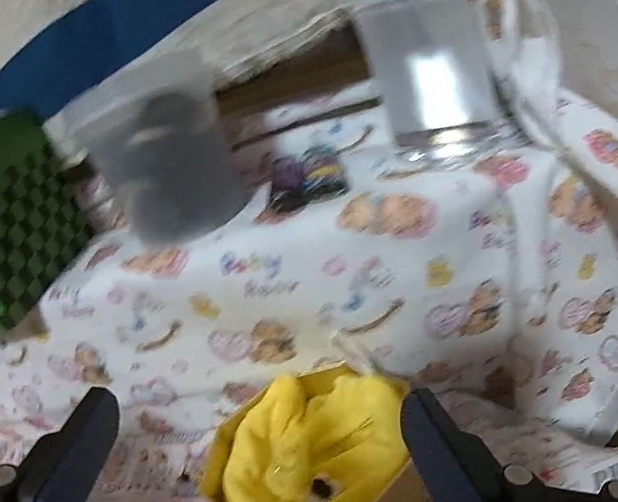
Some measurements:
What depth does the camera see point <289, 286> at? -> 8.3 in
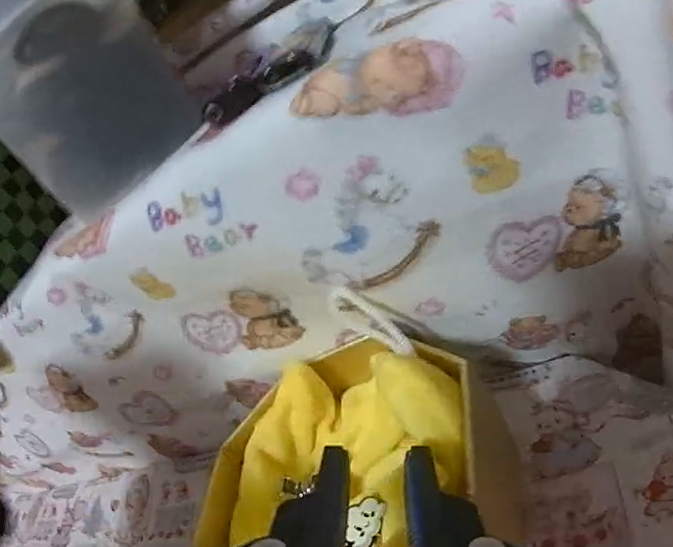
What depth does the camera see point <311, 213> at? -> 5.8 in
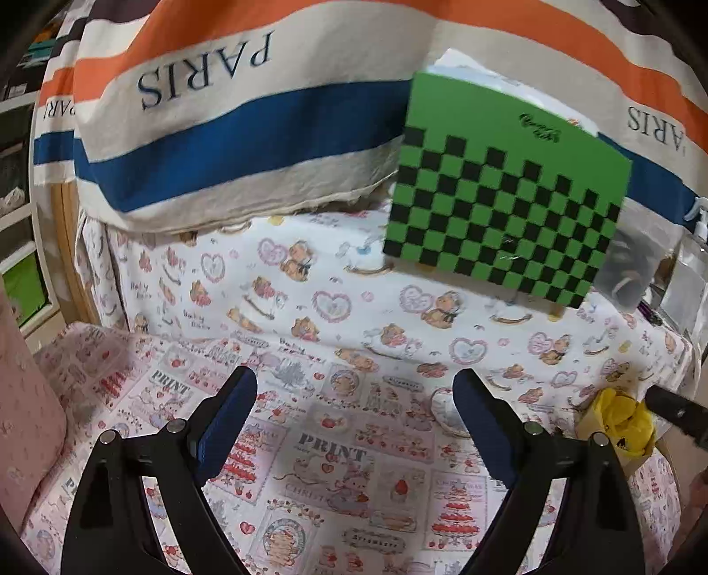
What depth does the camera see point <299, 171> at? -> 8.3 in
